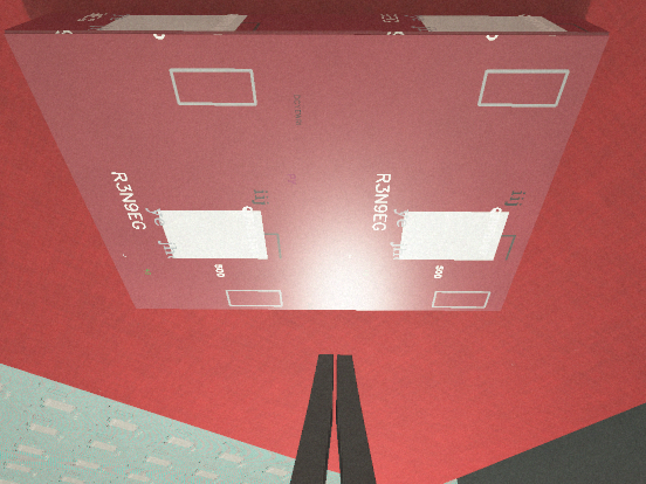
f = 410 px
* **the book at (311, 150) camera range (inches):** 7.3
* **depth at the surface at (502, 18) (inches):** 6.8
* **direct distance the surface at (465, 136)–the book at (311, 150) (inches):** 2.7
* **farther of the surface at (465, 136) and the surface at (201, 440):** surface at (201, 440)
